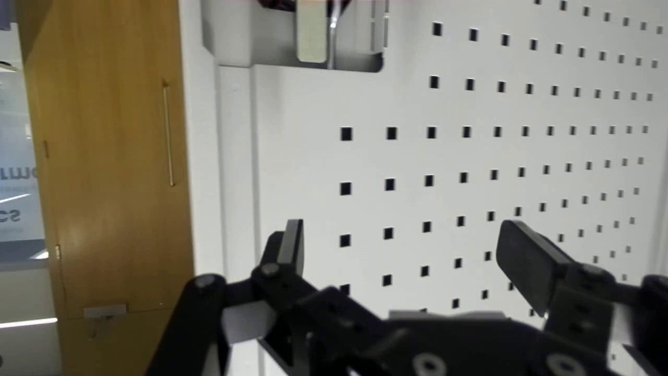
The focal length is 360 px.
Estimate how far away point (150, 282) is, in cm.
246.0
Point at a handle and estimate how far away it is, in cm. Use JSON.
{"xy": [165, 86], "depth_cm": 233.3}
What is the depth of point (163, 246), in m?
2.45
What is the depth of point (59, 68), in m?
2.21
